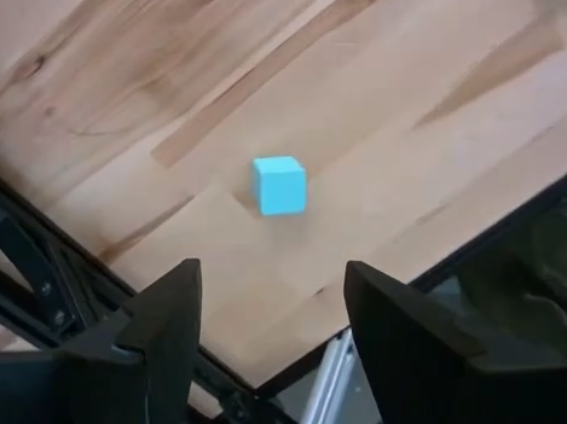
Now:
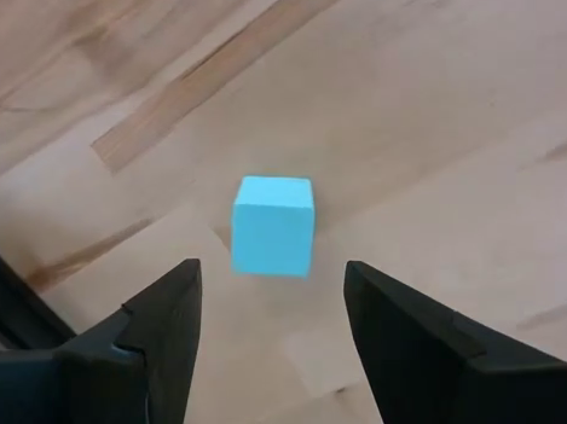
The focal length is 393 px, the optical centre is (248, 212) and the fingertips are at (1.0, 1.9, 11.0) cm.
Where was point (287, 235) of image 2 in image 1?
[293, 187]
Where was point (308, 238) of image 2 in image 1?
[303, 187]
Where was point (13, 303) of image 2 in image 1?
[96, 274]
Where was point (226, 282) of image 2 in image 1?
[243, 230]
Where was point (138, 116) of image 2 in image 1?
[184, 129]
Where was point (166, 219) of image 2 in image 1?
[203, 194]
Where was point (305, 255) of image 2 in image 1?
[301, 198]
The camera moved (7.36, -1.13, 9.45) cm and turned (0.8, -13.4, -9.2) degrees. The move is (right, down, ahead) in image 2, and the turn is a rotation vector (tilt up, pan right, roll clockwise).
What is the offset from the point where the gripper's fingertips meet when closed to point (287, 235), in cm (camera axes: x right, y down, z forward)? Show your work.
In image 1: (293, 187)
Lens distortion: small
With the camera's turn undone = (293, 187) rotated by (-0.8, 13.4, 9.2) degrees = (393, 207)
Shift in x = 393 - 287 = 106 px
Pixels from centre = 393 - 248 = 145 px
Depth = (focal length · move right - pixels from centre · move ahead) / shift = (393 · 7.36 - 145 · 9.45) / 106 = (2892.48 - 1370.25) / 106 = 1522.23 / 106 = 14.4 cm
Right of the camera = (x - centre x) · depth / focal length = (287 - 248) · 14.4 / 393 = 1.4 cm
Down from the camera = (y - centre y) · depth / focal length = (235 - 212) · 14.4 / 393 = 0.8 cm
Offset = (right, down, depth) - fingertips = (1.4, 0.8, 14.4) - (1.0, 1.9, 11.0) = (0.4, -1.1, 3.4) cm
Between the fingers? no
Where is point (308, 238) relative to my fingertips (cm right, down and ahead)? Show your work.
In image 1: (303, 187)
Lens distortion: small
With the camera's turn undone = (303, 187) rotated by (-0.8, 13.4, 9.2) degrees = (404, 208)
Shift in x = 404 - 308 = 96 px
Pixels from centre = 404 - 248 = 156 px
Depth = (focal length · move right - pixels from centre · move ahead) / shift = (393 · 7.36 - 156 · 9.45) / 96 = (2892.48 - 1474.2) / 96 = 1418.28 / 96 = 14.8 cm
Right of the camera = (x - centre x) · depth / focal length = (308 - 248) · 14.8 / 393 = 2.3 cm
Down from the camera = (y - centre y) · depth / focal length = (238 - 212) · 14.8 / 393 = 1.0 cm
Offset = (right, down, depth) - fingertips = (2.3, 1.0, 14.8) - (1.0, 1.9, 11.0) = (1.3, -0.9, 3.8) cm
Between the fingers? no
